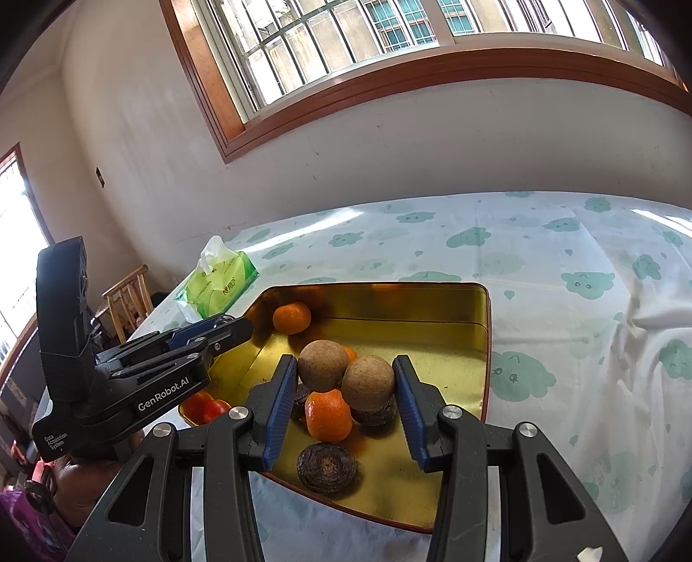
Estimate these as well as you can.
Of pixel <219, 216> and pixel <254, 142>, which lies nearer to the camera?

pixel <254, 142>

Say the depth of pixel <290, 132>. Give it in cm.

62.1

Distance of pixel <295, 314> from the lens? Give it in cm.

27.4

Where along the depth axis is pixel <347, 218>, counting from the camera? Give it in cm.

51.5

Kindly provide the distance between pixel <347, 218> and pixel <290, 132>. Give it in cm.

34.6

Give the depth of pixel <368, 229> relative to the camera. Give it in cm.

44.8

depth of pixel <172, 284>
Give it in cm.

188.3

